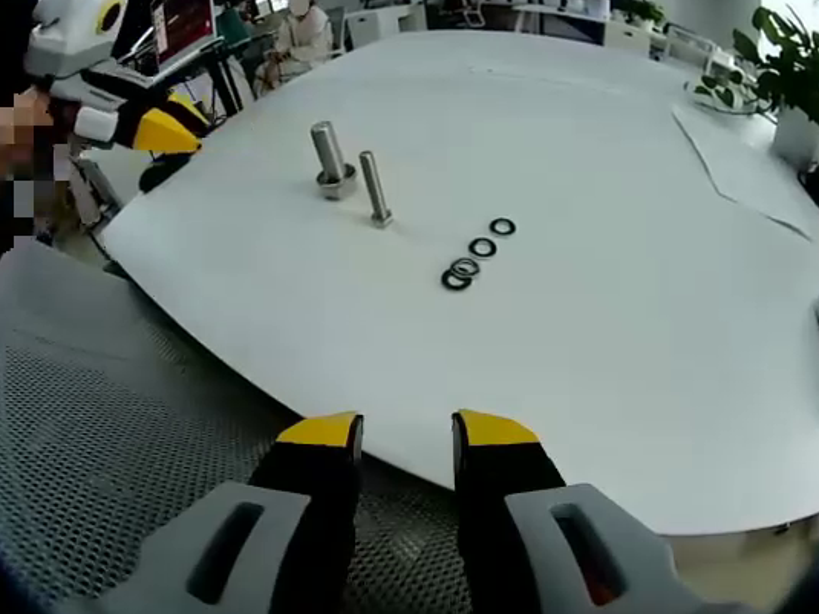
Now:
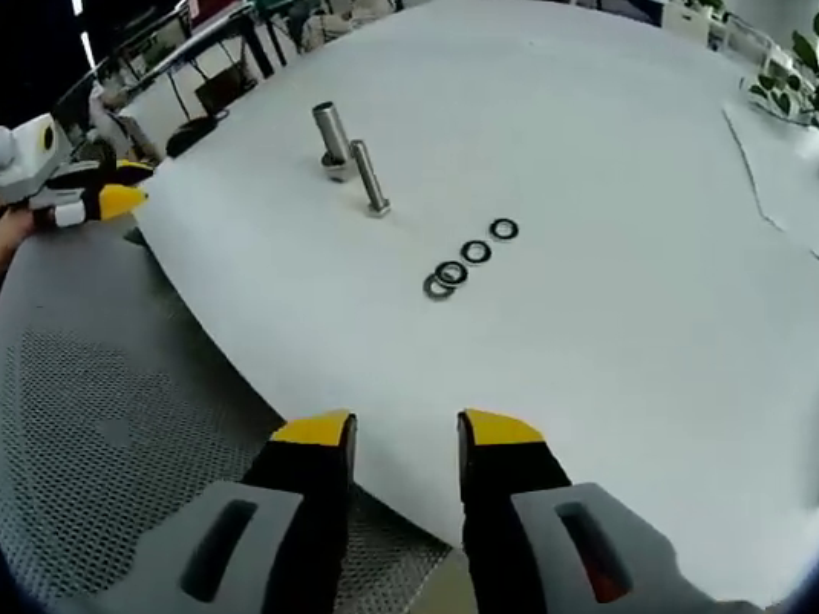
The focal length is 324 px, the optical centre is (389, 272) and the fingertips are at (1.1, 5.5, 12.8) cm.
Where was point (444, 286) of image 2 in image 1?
[461, 278]
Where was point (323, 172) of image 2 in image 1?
[318, 191]
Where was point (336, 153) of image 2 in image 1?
[331, 172]
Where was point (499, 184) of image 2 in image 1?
[490, 191]
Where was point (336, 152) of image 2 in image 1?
[331, 170]
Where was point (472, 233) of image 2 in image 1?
[475, 232]
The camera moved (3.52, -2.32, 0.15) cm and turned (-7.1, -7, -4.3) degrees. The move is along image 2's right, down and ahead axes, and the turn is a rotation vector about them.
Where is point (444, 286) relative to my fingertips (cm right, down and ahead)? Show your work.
Match in image 1: (461, 278)
Lens distortion: small
Corrected for the turn = (461, 278) rotated by (7.1, 7, 4.3) degrees = (505, 244)
Parallax in x = 505 - 444 = 61 px
Pixels from centre = 505 - 389 = 116 px
Depth = (focal length · move right - pixels from centre · move ahead) / parallax = (324 · 3.52 - 116 · 0.15) / 61 = (1140.48 - 17.4) / 61 = 1123.08 / 61 = 18.4 cm
Right of the camera = (x - centre x) · depth / focal length = (444 - 389) · 18.4 / 324 = 3.1 cm
Down from the camera = (y - centre y) · depth / focal length = (286 - 272) · 18.4 / 324 = 0.8 cm
From the fingertips = (right, down, depth) - fingertips = (3.1, 0.8, 18.4) - (1.1, 5.5, 12.8) = (2.0, -4.7, 5.6) cm
Between the fingers? no
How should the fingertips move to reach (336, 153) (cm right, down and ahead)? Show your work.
Match in image 1: (331, 172)
Lens distortion: small
Corrected for the turn = (331, 172) rotated by (7.1, 7, 4.3) degrees = (379, 125)
Parallax in x = 379 - 336 = 43 px
Pixels from centre = 379 - 389 = -10 px
Depth = (focal length · move right - pixels from centre · move ahead) / parallax = (324 · 3.52 - (-10) · 0.15) / 43 = (1140.48 - (-1.5)) / 43 = 1141.98 / 43 = 26.6 cm
Right of the camera ≈ -4.7 cm
Down from the camera ≈ -10.3 cm
From the fingertips = (right, down, depth) - fingertips = (-4.7, -10.3, 26.6) - (1.1, 5.5, 12.8) = (-5.8, -15.8, 13.8) cm
Between the fingers? no
